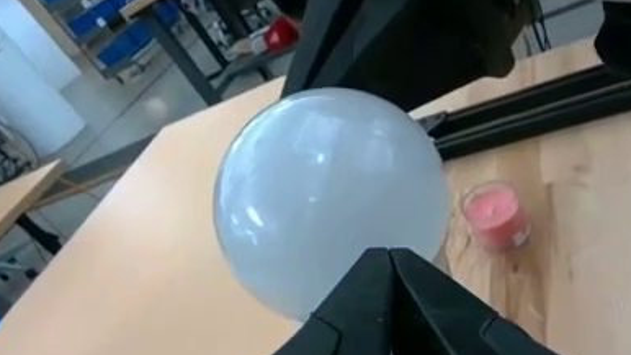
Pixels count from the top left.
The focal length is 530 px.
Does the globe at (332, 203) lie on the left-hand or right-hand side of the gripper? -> left
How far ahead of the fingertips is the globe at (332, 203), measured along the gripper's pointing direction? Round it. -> 2 centimetres
